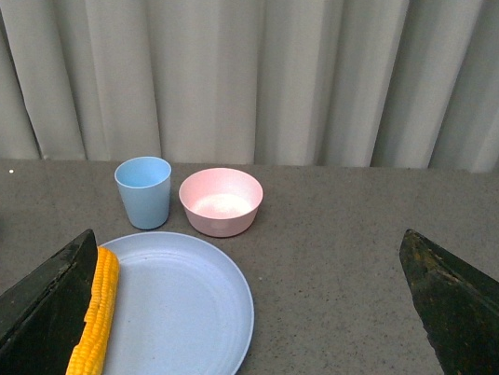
Question: Please estimate the fingertips' distance from the corn. Give it in mm.
Answer: 293 mm

Question: how much do i slide the jaws over and up or down so they're lined up on the plate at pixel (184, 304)
Give it in mm.
Answer: 38 mm to the left, 284 mm down

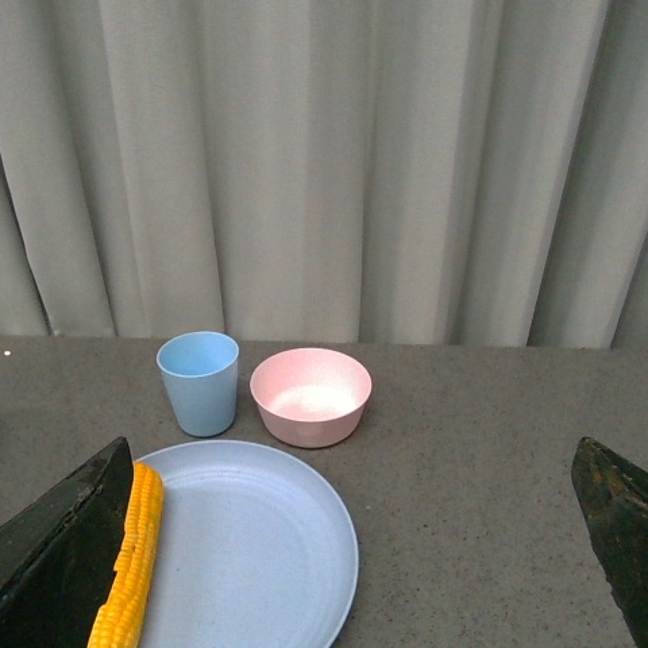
Question: Please estimate the fingertips' distance from the plate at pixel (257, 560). Give it in mm.
Answer: 342 mm

Question: how much do i slide the jaws over and up or down so they're lined up on the corn
Give it in mm.
Answer: 117 mm to the left, 244 mm down

